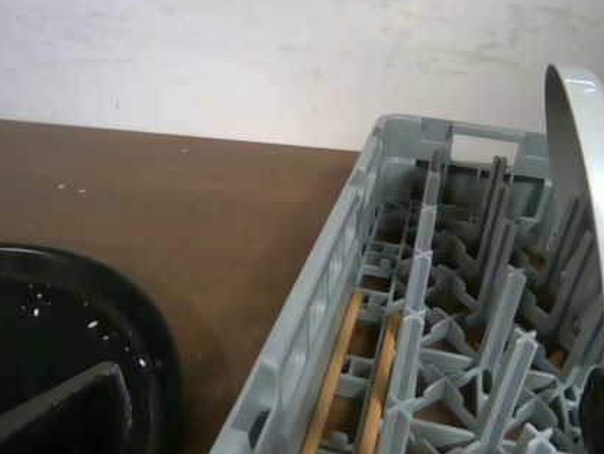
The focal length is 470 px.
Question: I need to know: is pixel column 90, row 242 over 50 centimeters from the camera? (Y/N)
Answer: N.

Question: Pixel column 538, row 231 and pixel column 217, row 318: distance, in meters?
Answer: 0.301

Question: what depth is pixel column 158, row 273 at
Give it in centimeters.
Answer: 39.9

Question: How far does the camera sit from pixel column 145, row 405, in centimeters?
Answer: 28.8

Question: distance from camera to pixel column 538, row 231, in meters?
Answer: 0.427

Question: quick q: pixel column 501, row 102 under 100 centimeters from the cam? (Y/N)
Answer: Y.

